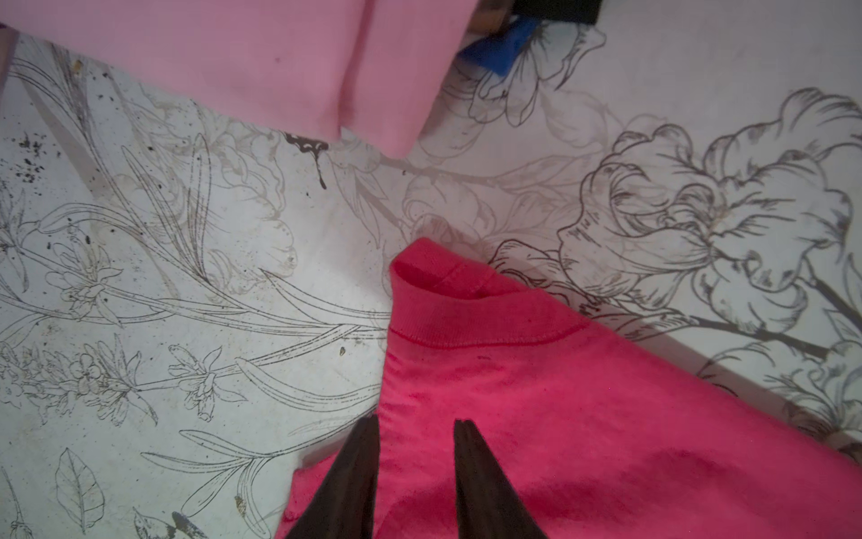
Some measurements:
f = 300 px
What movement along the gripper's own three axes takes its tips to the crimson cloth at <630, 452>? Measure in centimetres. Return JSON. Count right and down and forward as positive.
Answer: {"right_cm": 8.6, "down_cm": 3.1, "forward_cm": 1.5}
